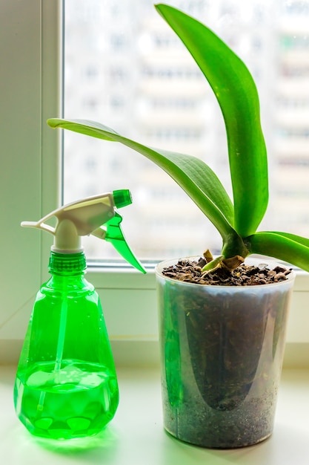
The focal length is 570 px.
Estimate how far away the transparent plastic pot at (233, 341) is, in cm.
52.3
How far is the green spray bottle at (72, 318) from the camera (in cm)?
55.7
